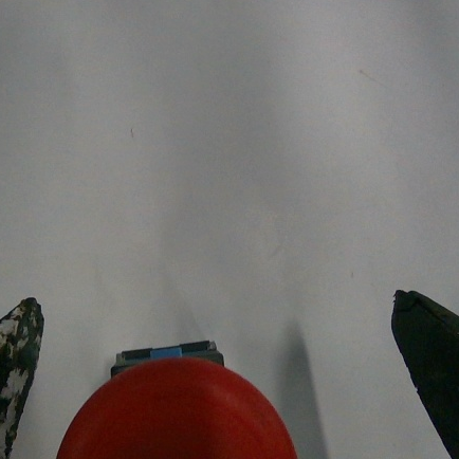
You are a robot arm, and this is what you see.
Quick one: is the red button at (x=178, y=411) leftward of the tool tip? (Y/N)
Y

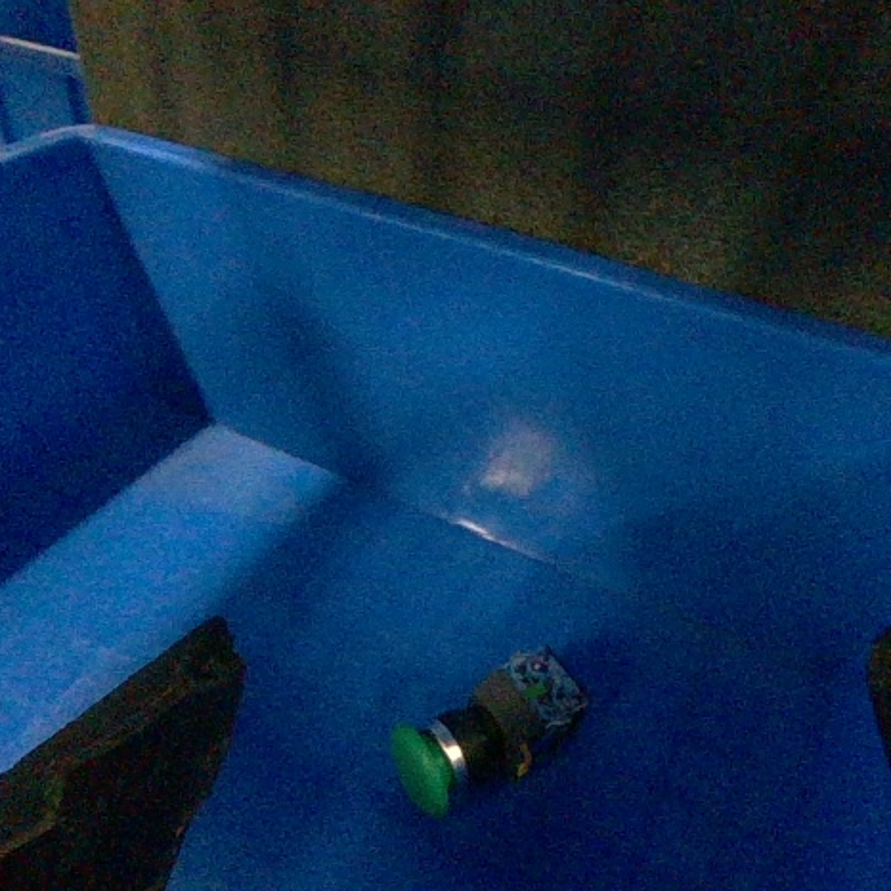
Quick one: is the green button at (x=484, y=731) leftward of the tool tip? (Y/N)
Y

